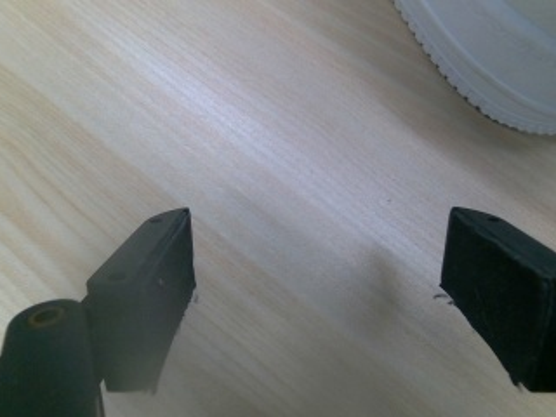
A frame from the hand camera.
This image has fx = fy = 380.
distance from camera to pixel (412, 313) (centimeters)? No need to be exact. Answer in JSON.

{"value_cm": 12}

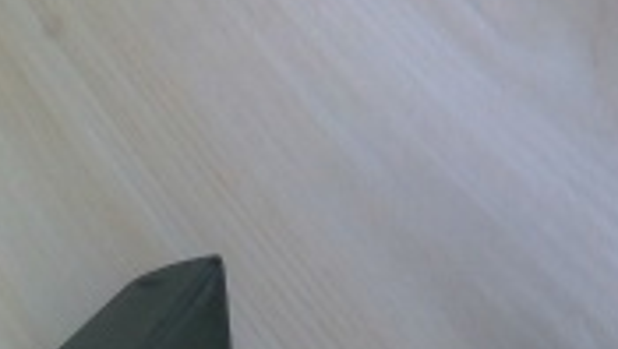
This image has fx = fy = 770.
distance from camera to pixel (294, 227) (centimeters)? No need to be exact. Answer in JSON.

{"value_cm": 17}

